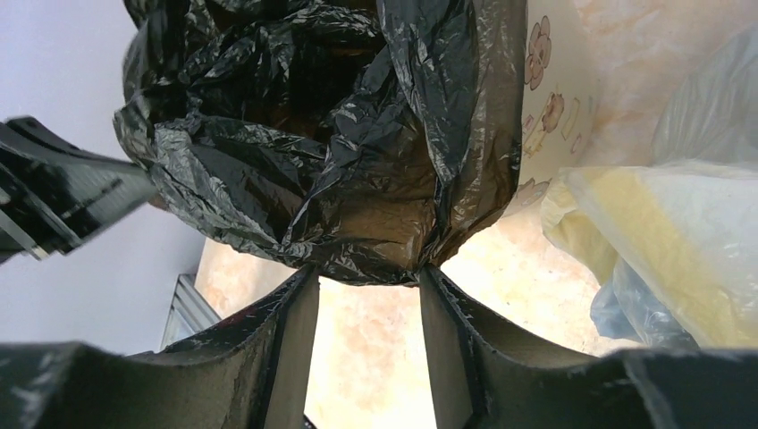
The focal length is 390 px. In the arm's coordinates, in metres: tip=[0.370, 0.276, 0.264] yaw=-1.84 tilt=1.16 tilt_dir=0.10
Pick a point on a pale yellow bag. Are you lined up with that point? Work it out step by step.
Pale yellow bag: at (644, 232)
Spot straight below the gripper: (369, 270)
Error right in the picture: about 0.089 m
Error up in the picture: about 0.008 m
Picture right, in the arm's axes = (cos(yaw), sin(yaw)) = (cos(-1.84), sin(-1.84)) = (-0.266, -0.964)
Picture up, in the arm's axes = (-sin(yaw), cos(yaw)) = (0.964, -0.266)
Move = error right * picture right + error up * picture up = 0.089 * (-0.266, -0.964) + 0.008 * (0.964, -0.266) = (-0.016, -0.088) m
Target = tip + move = (0.370, 0.276) + (-0.016, -0.088) = (0.354, 0.188) m
Length of the move = sqrt((-0.016)^2 + (-0.088)^2) = 0.089 m
Lined up (within 0.02 m)? 0.089 >= 0.02, so no
